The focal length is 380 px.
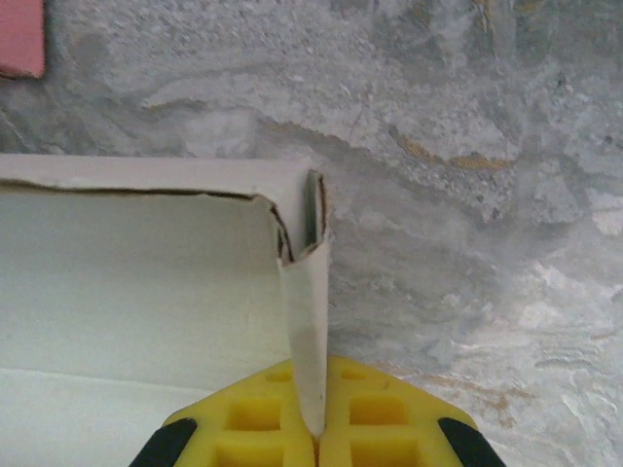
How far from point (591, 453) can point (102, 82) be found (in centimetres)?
20.4

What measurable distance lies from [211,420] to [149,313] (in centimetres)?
7.9

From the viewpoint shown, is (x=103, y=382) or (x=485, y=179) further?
(x=103, y=382)

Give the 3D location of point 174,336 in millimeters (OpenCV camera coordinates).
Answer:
(-49, 36, 134)

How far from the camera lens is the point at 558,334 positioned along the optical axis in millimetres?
122

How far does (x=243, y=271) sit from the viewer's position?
12.5cm

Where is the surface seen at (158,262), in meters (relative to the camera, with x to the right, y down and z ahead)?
(-0.052, 0.009, 0.127)

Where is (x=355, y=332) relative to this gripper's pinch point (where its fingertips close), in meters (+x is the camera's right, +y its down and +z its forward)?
(0.013, -0.002, 0.034)

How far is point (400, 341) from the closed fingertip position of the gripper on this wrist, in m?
0.044

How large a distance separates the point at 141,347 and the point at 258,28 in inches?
4.57

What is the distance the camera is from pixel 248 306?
0.421 ft

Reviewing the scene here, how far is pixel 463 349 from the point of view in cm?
12.5

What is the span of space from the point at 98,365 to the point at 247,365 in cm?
5.7

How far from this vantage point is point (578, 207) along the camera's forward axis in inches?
4.59

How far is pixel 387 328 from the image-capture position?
126 mm

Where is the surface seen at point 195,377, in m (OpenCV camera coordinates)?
(-0.043, 0.052, 0.138)

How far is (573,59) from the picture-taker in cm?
11.2

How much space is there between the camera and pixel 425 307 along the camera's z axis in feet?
0.409

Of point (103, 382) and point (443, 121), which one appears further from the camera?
point (103, 382)

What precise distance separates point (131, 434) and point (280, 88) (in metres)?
0.140

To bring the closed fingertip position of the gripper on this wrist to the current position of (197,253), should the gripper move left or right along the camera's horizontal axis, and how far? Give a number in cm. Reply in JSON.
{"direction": "left", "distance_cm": 3.9}

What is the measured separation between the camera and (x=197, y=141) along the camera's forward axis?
0.124m

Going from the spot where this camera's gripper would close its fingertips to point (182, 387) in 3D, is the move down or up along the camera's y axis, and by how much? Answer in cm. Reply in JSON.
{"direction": "down", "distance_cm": 2.2}

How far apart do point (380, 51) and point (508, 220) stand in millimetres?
66
